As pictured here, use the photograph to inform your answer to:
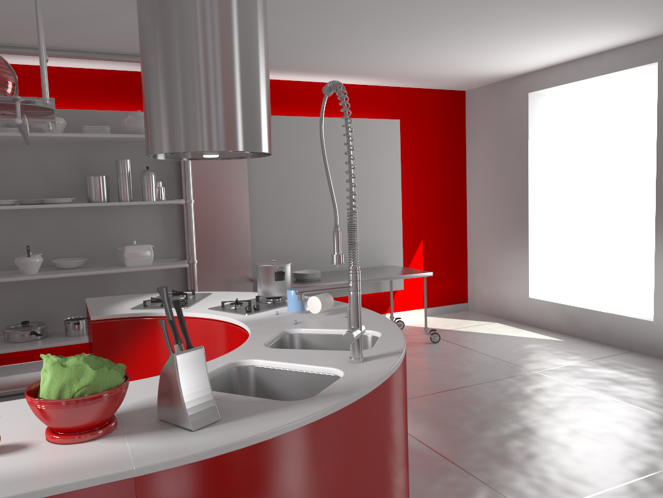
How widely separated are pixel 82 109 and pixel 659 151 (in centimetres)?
484

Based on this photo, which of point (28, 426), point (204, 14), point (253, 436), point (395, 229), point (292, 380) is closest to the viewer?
point (253, 436)

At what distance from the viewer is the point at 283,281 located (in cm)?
294

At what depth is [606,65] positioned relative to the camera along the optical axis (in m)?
5.00

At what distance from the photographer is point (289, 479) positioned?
4.55ft

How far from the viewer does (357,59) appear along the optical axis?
4996 mm

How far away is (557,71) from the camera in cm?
549

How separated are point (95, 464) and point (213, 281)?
4067 millimetres

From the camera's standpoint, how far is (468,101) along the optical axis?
263 inches

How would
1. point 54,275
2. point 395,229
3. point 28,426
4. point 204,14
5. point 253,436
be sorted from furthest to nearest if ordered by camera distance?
1. point 395,229
2. point 54,275
3. point 204,14
4. point 28,426
5. point 253,436

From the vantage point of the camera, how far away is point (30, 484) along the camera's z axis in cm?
112

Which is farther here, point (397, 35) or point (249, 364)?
point (397, 35)

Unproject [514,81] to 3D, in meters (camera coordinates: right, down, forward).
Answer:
(1.91, -1.75, 6.00)

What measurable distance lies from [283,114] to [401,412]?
4365 millimetres

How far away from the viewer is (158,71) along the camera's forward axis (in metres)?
2.70

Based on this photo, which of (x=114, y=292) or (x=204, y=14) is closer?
(x=204, y=14)

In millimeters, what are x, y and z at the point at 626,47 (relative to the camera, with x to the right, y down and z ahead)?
(2474, -1687, 4817)

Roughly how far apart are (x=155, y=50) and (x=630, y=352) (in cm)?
447

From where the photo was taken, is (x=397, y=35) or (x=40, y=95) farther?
(x=40, y=95)

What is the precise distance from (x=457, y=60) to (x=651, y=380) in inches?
121

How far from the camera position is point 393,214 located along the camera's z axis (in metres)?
6.07

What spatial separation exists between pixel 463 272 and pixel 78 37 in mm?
4748

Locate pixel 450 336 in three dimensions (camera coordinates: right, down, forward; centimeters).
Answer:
(118, 87, 569)
